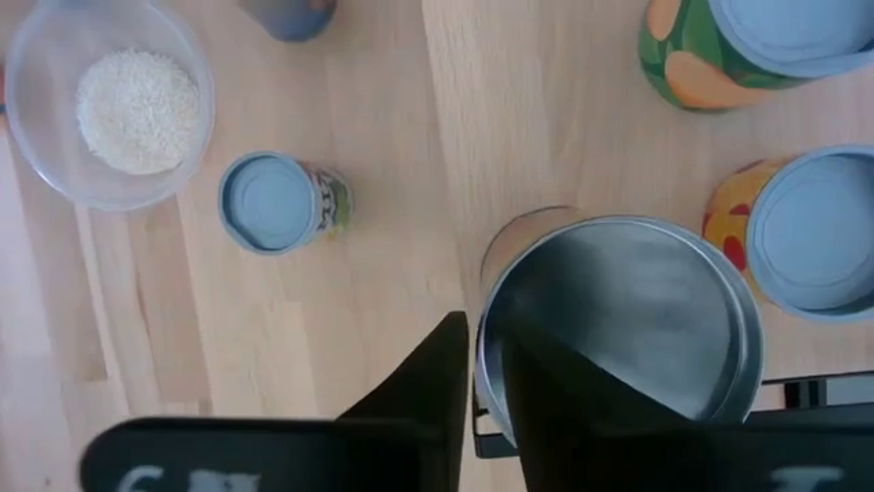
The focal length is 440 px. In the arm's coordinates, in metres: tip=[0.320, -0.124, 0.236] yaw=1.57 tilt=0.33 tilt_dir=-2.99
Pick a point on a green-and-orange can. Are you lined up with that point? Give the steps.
Green-and-orange can: at (729, 49)
Going straight down, the gripper lands at: (474, 286)
Gap right in the image ≈ 0.080 m
Gap up in the image ≈ 0.082 m
Image right, in the arm's axes = (cos(yaw), sin(yaw)) = (cos(1.57), sin(1.57)) = (0.001, 1.000)
Image up, in the arm's axes = (-sin(yaw), cos(yaw)) = (-1.000, 0.001)
Move = gap right · image right + gap up · image up = 0.080 · (0.001, 1.000) + 0.082 · (-1.000, 0.001) = (-0.082, 0.080) m
Target = tip + move = (0.320, -0.124) + (-0.082, 0.080) = (0.238, -0.044) m
Length of the move = √((-0.082)² + 0.080²) = 0.115 m
Lined up (within 0.02 m)? 0.115 ≥ 0.02, so no
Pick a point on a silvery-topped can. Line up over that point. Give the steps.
Silvery-topped can: at (295, 19)
Going straight down, the gripper lands at: (474, 286)
Gap right in the image ≈ -0.124 m
Gap up in the image ≈ 0.180 m
Image right, in the arm's axes = (cos(yaw), sin(yaw)) = (cos(1.57), sin(1.57)) = (0.001, 1.000)
Image up, in the arm's axes = (-sin(yaw), cos(yaw)) = (-1.000, 0.001)
Move = gap right · image right + gap up · image up = -0.124 · (0.001, 1.000) + 0.180 · (-1.000, 0.001) = (-0.180, -0.124) m
Target = tip + move = (0.320, -0.124) + (-0.180, -0.124) = (0.140, -0.248) m
Length of the move = √((-0.180)² + (-0.124)²) = 0.219 m
Lined up before moving (within 0.02 m)? 0.219 ≥ 0.02, so no
